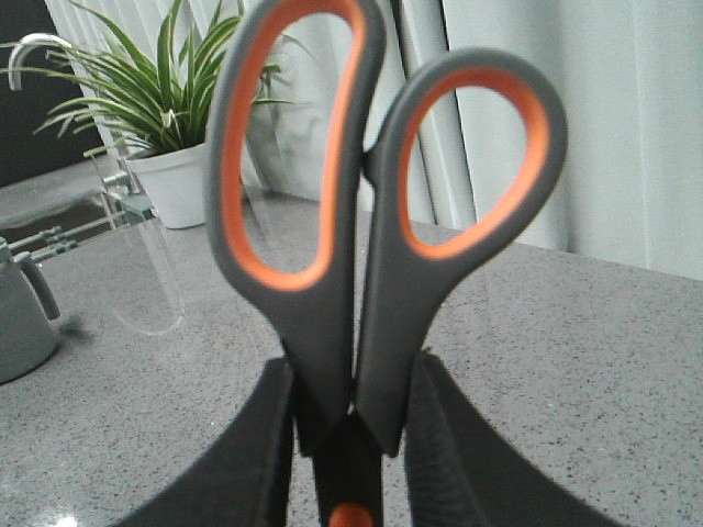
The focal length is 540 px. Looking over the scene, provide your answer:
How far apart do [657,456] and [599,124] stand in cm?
32.1

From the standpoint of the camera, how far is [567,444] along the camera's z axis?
319mm

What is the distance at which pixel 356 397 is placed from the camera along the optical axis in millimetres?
105

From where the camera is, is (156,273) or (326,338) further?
(156,273)

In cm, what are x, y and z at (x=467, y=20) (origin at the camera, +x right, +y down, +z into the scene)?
(11.2, -23.2, 54.3)

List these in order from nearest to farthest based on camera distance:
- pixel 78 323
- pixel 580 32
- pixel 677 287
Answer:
pixel 677 287 < pixel 580 32 < pixel 78 323

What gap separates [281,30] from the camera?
3.85 inches

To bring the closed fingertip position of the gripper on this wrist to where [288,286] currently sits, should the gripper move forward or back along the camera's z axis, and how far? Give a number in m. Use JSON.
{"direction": "back", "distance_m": 0.018}

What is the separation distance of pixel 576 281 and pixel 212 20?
714mm

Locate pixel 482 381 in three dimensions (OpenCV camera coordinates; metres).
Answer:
(0.092, 0.093, 0.389)

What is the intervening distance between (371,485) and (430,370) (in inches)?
1.09

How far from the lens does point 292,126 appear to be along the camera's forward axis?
88.5 centimetres

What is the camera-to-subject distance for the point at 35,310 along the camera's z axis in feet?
1.915

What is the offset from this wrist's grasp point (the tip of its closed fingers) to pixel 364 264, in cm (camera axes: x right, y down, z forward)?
(1.0, -1.7, 52.4)

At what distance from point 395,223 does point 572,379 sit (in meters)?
0.320

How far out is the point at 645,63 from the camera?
0.415 m

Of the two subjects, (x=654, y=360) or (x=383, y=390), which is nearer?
(x=383, y=390)

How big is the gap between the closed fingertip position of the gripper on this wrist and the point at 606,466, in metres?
0.243

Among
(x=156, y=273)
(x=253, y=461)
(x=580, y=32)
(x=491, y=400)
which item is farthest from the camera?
(x=156, y=273)

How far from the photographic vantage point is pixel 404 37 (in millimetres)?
638

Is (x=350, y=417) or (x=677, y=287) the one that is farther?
(x=677, y=287)

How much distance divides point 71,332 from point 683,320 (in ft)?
2.060

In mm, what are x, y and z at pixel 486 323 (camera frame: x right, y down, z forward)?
(111, 61, 459)

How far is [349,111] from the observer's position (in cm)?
9.6

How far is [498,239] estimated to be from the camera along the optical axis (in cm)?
10.0

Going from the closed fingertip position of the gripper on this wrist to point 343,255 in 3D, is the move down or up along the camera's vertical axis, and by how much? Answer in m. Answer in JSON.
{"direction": "up", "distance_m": 0.031}

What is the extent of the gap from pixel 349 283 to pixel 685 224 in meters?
0.439
